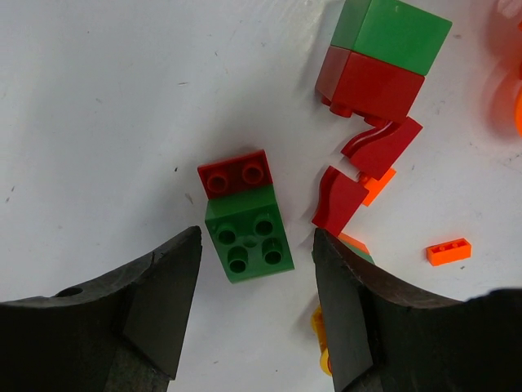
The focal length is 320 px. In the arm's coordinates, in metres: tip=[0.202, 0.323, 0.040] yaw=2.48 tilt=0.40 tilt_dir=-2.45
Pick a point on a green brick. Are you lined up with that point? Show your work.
Green brick: at (249, 237)
Going straight down, the gripper lands at: (256, 234)
Gap right in the image: about -0.003 m
Gap up in the image: about 0.004 m
Image right, in the arm's axes = (cos(yaw), sin(yaw)) = (cos(2.48), sin(2.48)) = (-0.789, 0.614)
Image up, in the arm's axes = (-sin(yaw), cos(yaw)) = (-0.614, -0.789)
Move = gap right * image right + gap up * image up = -0.003 * (-0.789, 0.614) + 0.004 * (-0.614, -0.789) = (0.000, -0.005) m
Goal = tip + move = (0.202, 0.323) + (0.000, -0.005) = (0.202, 0.318) m
Length of the move = sqrt(0.000^2 + (-0.005)^2) = 0.005 m
Lined up (within 0.02 m)? 0.005 < 0.02, so yes
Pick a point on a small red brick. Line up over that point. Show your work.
Small red brick: at (236, 175)
Going straight down, the gripper lands at: (256, 234)
Gap right in the image: about -0.007 m
Gap up in the image: about 0.026 m
Image right, in the arm's axes = (cos(yaw), sin(yaw)) = (cos(2.48), sin(2.48)) = (-0.789, 0.614)
Image up, in the arm's axes = (-sin(yaw), cos(yaw)) = (-0.614, -0.789)
Move = gap right * image right + gap up * image up = -0.007 * (-0.789, 0.614) + 0.026 * (-0.614, -0.789) = (-0.010, -0.025) m
Goal = tip + move = (0.202, 0.323) + (-0.010, -0.025) = (0.192, 0.298) m
Length of the move = sqrt((-0.010)^2 + (-0.025)^2) = 0.027 m
Already lined up (within 0.02 m)? 0.027 >= 0.02, so no
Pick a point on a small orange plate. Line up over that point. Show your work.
Small orange plate: at (449, 251)
Going straight down, the gripper lands at: (256, 234)
Gap right in the image: about 0.118 m
Gap up in the image: about -0.036 m
Image right, in the arm's axes = (cos(yaw), sin(yaw)) = (cos(2.48), sin(2.48)) = (-0.789, 0.614)
Image up, in the arm's axes = (-sin(yaw), cos(yaw)) = (-0.614, -0.789)
Move = gap right * image right + gap up * image up = 0.118 * (-0.789, 0.614) + (-0.036) * (-0.614, -0.789) = (-0.071, 0.101) m
Goal = tip + move = (0.202, 0.323) + (-0.071, 0.101) = (0.131, 0.424) m
Length of the move = sqrt((-0.071)^2 + 0.101^2) = 0.123 m
Already lined up (within 0.02 m)? 0.123 >= 0.02, so no
